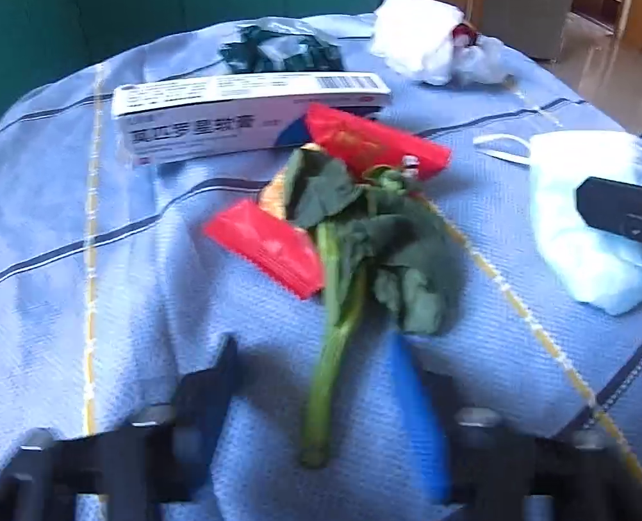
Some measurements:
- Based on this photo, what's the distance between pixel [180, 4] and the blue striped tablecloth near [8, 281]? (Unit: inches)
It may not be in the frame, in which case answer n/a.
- roughly 59.9 inches
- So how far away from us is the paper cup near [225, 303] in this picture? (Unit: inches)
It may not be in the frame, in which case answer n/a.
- n/a
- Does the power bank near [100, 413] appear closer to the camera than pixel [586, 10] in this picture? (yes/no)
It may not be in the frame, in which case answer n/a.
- n/a
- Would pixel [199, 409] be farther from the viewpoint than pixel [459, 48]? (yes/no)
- no
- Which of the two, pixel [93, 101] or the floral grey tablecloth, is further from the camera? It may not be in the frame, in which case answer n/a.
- n/a
